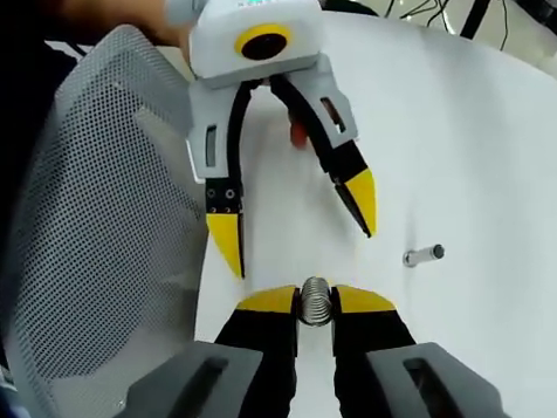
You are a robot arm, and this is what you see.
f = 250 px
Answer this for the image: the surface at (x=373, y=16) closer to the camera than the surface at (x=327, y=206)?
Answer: No.
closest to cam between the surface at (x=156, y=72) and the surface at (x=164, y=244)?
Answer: It's the surface at (x=156, y=72).
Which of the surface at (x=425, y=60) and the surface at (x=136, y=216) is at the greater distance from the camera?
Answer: The surface at (x=425, y=60) is further.
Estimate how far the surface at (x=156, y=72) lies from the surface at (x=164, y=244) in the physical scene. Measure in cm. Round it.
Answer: Around 17 centimetres, point to point.
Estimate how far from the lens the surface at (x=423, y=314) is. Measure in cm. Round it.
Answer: 19 centimetres or so.
